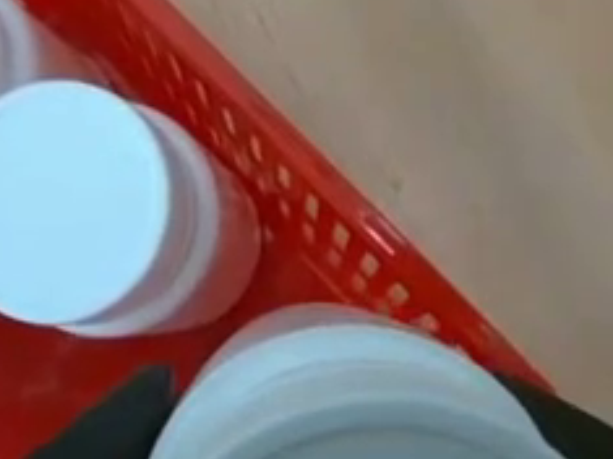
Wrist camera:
[INFO] point column 356, row 204 observed depth: 13.3 cm
[INFO] point column 431, row 233 observed depth: 19.2 cm
[INFO] point column 517, row 269 observed depth: 19.0 cm
[INFO] point column 499, row 220 observed depth: 19.1 cm
[INFO] point column 183, row 348 observed depth: 18.7 cm
[INFO] point column 583, row 79 observed depth: 19.2 cm
[INFO] depth of point column 228, row 319: 18.7 cm
